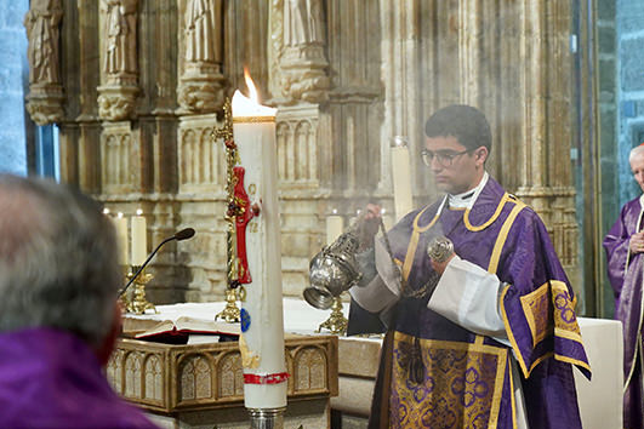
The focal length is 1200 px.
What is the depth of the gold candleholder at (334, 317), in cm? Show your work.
Edge pixels: (339, 296), (339, 336)
True size ≈ 16.0 cm
Size in pixels = 336 − 296 = 40 px
Depth = focal length × true size / size in pixels = 1200 × 16.0 / 40 = 480.0 cm
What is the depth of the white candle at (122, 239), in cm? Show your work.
Edge pixels: (120, 213), (122, 265)
True size ≈ 29.7 cm
Size in pixels = √((122 − 120)² + (265 − 213)²) = 52 px
Depth = focal length × true size / size in pixels = 1200 × 29.7 / 52 = 685.4 cm
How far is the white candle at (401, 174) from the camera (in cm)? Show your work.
Edge pixels: (395, 136), (401, 218)
True size ≈ 21.2 cm
Size in pixels = √((401 − 395)² + (218 − 136)²) = 82 px
Depth = focal length × true size / size in pixels = 1200 × 21.2 / 82 = 310.2 cm
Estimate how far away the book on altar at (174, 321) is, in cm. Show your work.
Edge pixels: (123, 326), (239, 323)
True size ≈ 34.8 cm
Size in pixels = √((239 − 123)² + (326 − 323)²) = 116 px
Depth = focal length × true size / size in pixels = 1200 × 34.8 / 116 = 360.0 cm
